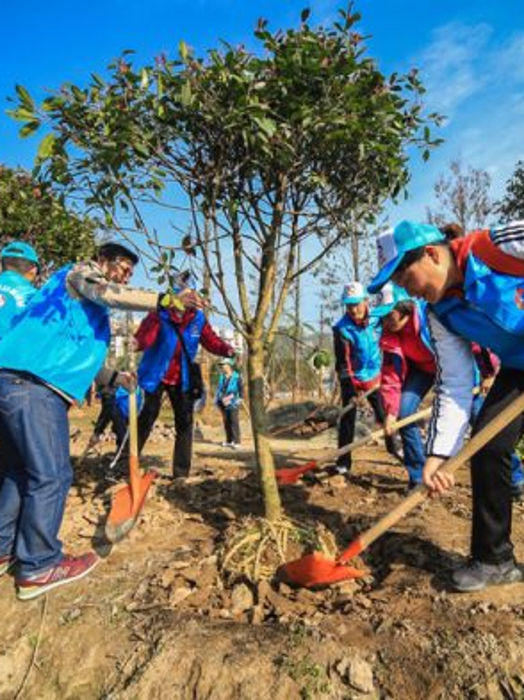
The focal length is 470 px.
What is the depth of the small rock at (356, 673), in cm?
178.5
